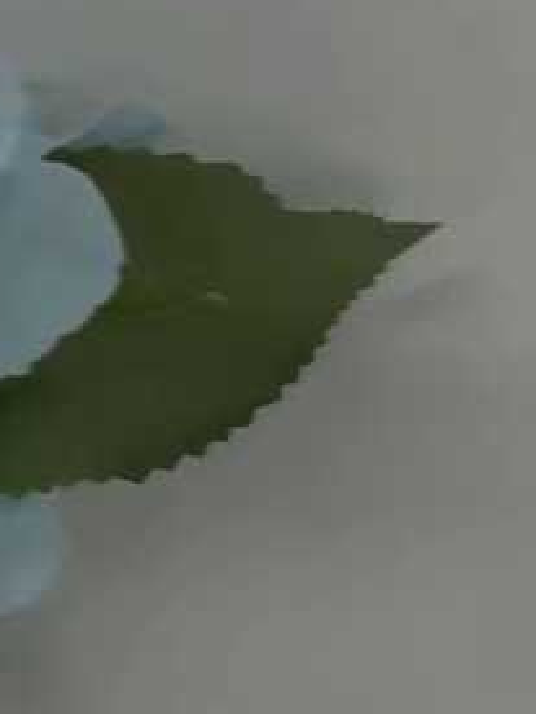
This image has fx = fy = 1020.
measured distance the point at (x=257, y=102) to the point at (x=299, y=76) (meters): 0.01
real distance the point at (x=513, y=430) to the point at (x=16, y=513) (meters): 0.10
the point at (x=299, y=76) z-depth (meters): 0.20
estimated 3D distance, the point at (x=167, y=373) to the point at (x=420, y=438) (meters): 0.05
